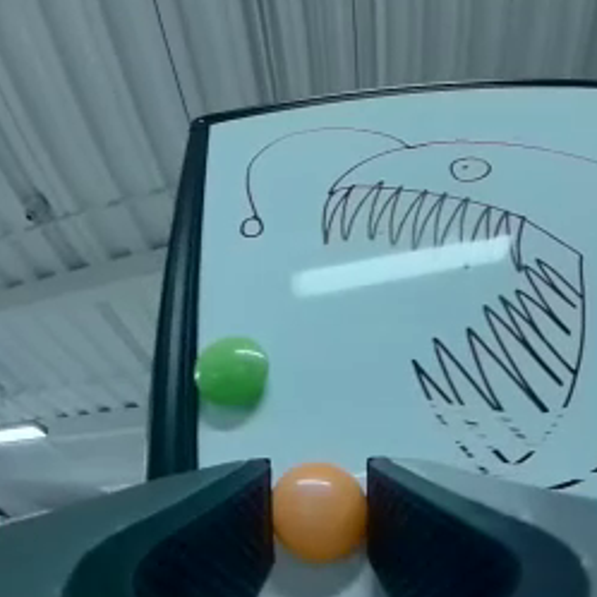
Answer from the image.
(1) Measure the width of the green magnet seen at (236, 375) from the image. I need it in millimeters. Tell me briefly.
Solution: I'd say 28 millimetres.
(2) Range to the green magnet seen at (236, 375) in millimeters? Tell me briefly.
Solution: I'd say 134 millimetres.
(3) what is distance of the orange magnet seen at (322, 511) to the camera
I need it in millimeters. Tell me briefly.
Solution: About 98 millimetres.
